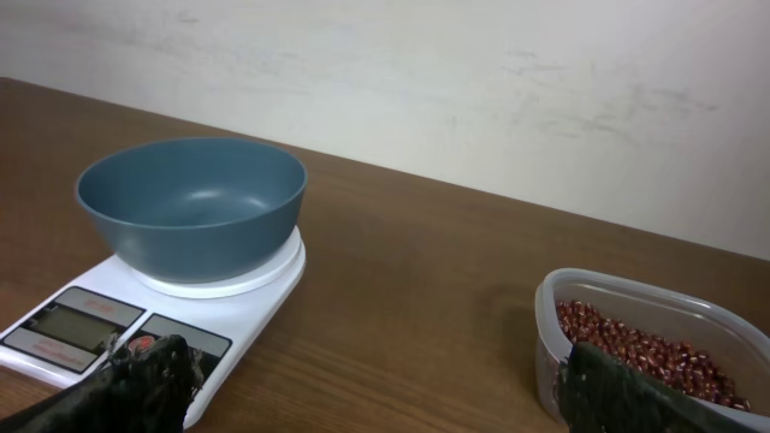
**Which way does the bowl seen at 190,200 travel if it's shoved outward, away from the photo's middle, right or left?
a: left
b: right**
a

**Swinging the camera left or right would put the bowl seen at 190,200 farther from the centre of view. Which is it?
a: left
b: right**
b

